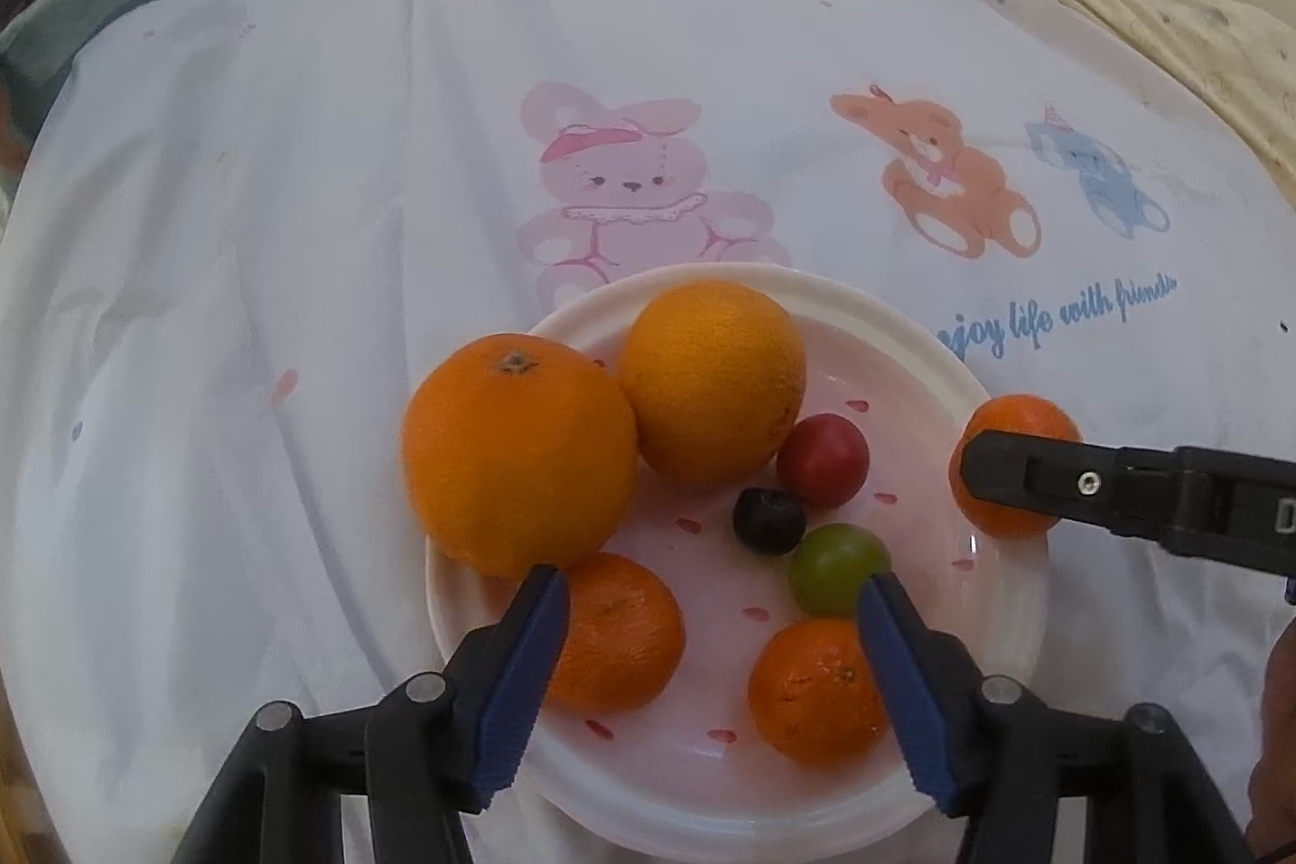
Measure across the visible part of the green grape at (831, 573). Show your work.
Real size ~ 3.1 cm
Edges: (803, 611), (865, 529)
Size in the image = sqrt((865 - 803)**2 + (611 - 529)**2) = 103 px
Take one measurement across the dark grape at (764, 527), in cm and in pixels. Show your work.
Real size ~ 2.2 cm
Edges: (753, 551), (783, 491)
Size in the image = sqrt((783 - 753)**2 + (551 - 491)**2) = 67 px
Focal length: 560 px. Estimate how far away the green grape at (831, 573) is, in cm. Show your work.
Depth = focal length * real size / size in the image = 560 * 3.1 / 103 = 16.9 cm
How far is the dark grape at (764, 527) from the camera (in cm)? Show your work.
Depth = focal length * real size / size in the image = 560 * 2.2 / 67 = 18.4 cm
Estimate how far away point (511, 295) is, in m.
0.196
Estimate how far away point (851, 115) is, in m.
0.269
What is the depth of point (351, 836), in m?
0.104
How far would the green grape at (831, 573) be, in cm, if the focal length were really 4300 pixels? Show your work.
Depth = focal length * real size / size in the image = 4300 * 3.1 / 103 = 129.4 cm
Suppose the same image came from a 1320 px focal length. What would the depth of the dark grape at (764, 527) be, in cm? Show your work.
Depth = focal length * real size / size in the image = 1320 * 2.2 / 67 = 43.3 cm
